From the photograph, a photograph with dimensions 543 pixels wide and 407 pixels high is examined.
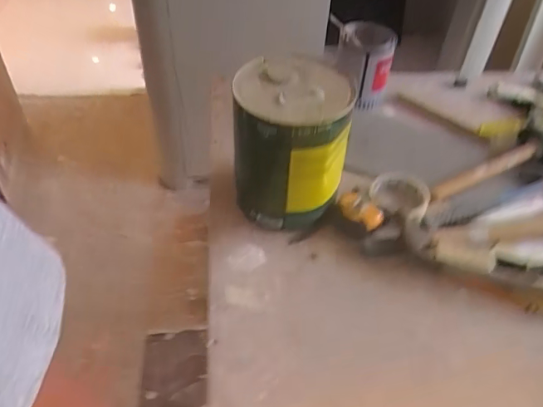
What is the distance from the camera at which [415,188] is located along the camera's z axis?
0.790 m

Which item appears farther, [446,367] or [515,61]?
[515,61]

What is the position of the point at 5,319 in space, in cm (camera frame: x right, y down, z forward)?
(-11.8, 5.1, 21.4)

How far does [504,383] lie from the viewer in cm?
56.8

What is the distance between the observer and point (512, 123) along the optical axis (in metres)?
0.881

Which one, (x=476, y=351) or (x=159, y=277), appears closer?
(x=476, y=351)

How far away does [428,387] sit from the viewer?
57.2cm

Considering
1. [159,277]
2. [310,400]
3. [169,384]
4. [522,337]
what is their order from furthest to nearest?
[159,277] → [169,384] → [522,337] → [310,400]

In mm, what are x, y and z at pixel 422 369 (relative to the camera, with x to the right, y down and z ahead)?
(183, 201, 587)

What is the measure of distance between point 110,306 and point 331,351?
1.041 m

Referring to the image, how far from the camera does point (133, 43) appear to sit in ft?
8.390

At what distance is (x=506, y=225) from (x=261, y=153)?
378mm

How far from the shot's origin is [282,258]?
0.691m

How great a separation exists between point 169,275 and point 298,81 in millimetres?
1085

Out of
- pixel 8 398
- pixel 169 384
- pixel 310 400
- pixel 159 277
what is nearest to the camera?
pixel 8 398

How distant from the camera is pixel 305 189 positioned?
0.674 metres

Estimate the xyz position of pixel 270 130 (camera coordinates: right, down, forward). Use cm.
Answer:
(-0.2, -9.1, 60.4)

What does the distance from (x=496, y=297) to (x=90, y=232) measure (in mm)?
1362

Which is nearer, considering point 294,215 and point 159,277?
point 294,215

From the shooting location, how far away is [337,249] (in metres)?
0.700

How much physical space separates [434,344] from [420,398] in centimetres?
7.3

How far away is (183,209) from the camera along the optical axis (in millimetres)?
1823

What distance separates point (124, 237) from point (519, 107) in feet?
4.126
